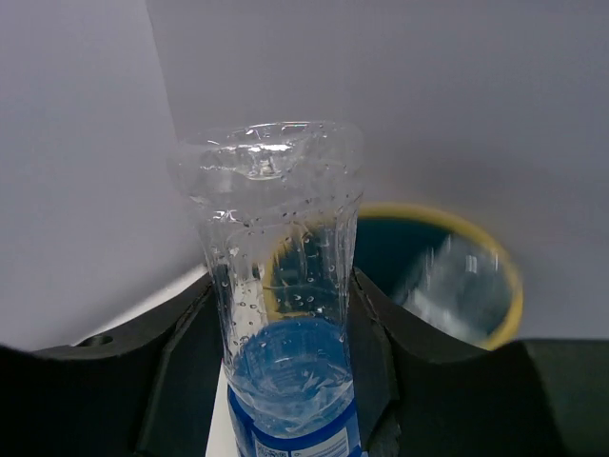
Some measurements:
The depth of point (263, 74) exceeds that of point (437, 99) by 13.3cm.
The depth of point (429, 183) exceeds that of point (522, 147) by 7.8cm.
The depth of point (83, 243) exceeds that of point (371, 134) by 19.2cm.
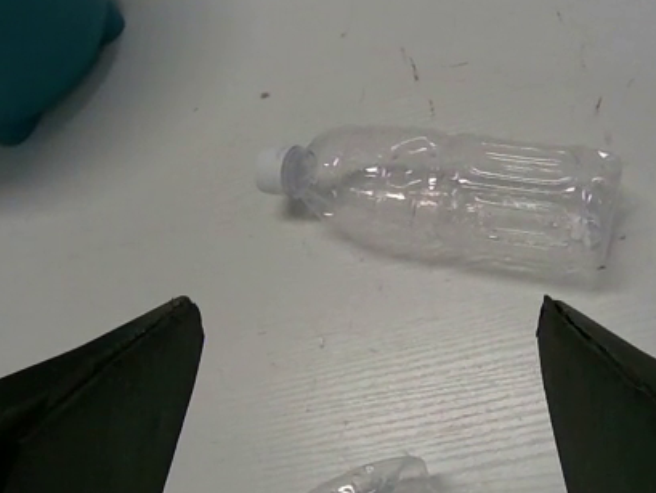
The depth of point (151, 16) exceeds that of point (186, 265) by 11.7cm.
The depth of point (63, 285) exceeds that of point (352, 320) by 8.2cm.
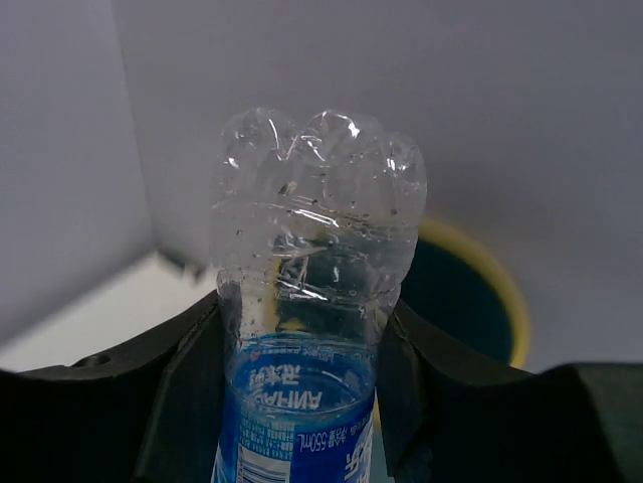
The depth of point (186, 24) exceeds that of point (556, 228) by 11.2cm.
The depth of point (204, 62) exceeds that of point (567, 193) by 15.1cm.
